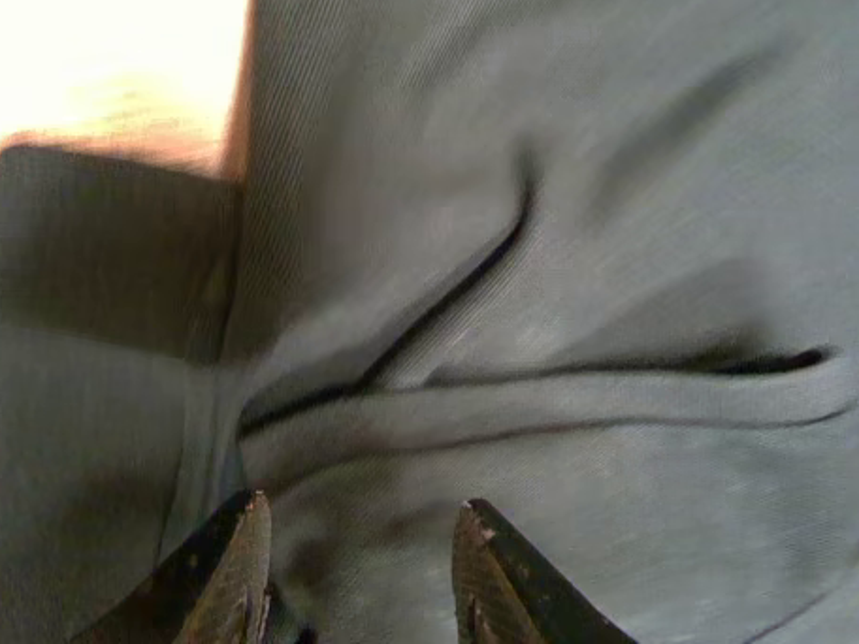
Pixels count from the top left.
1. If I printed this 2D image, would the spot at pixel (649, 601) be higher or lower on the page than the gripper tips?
lower
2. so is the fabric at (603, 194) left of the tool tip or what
no
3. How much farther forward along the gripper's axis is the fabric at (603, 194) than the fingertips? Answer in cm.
about 8.2 centimeters
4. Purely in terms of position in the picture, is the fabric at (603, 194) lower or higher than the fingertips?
higher
